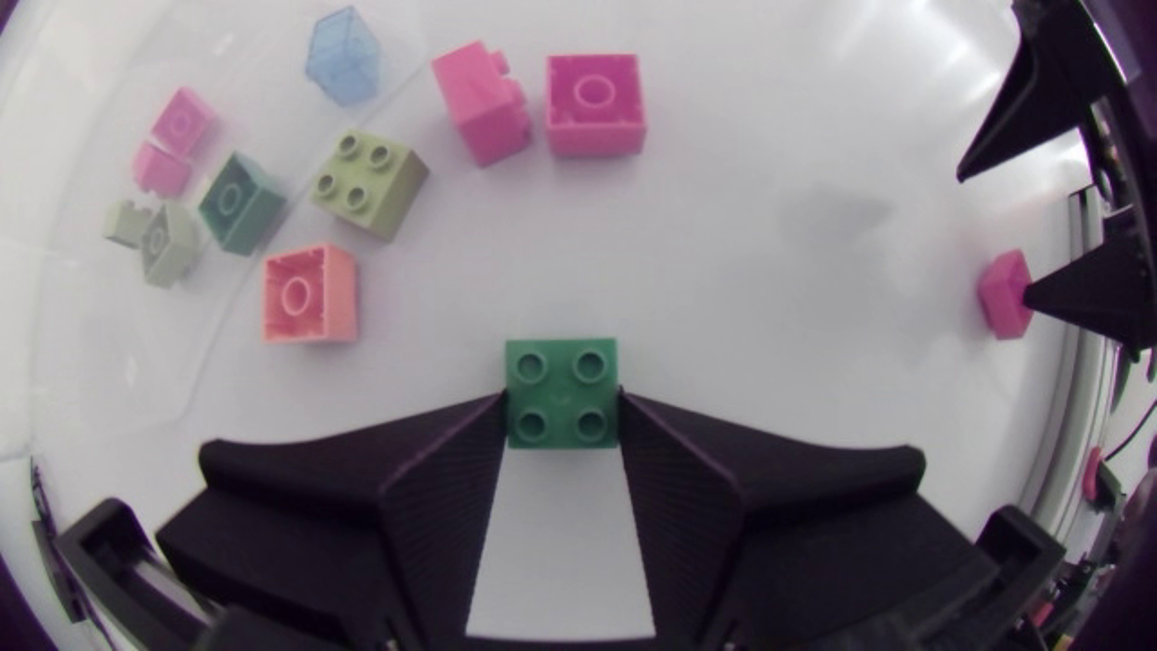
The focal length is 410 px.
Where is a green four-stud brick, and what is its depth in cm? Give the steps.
Location: (563, 391)
Edge pixels: (563, 340), (563, 449)
Apparent size = 449 - 340 = 109 px
Real size: about 2.8 cm
Depth = focal length * real size / apparent size = 410 * 2.8 / 109 = 10.5 cm
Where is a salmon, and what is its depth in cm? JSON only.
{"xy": [310, 295], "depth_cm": 11.9}
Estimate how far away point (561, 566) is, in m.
0.121
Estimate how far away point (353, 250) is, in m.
0.142
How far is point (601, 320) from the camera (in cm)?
13.2
